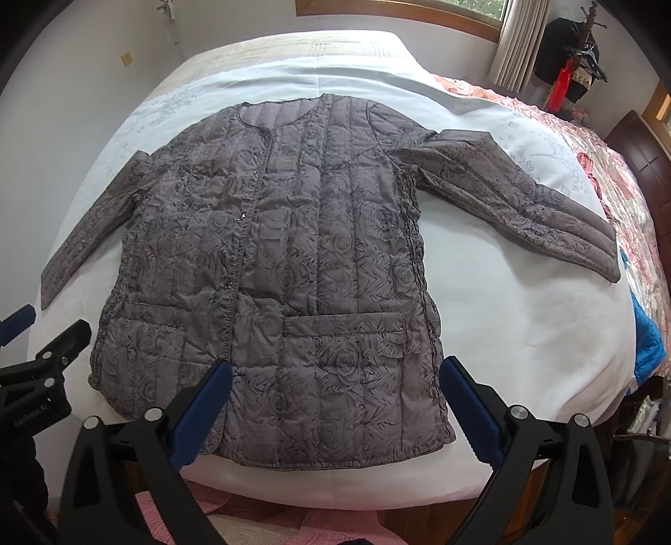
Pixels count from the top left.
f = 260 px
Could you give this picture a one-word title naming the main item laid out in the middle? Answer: Jacket
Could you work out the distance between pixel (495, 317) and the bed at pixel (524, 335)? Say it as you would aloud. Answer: five centimetres
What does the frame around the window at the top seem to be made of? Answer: Brown wood
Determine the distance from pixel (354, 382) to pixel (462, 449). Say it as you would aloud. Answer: fourteen centimetres
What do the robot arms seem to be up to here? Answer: They seem to be spreading out or getting ready to fold a piece of clothing.
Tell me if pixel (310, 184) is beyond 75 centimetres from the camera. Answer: no
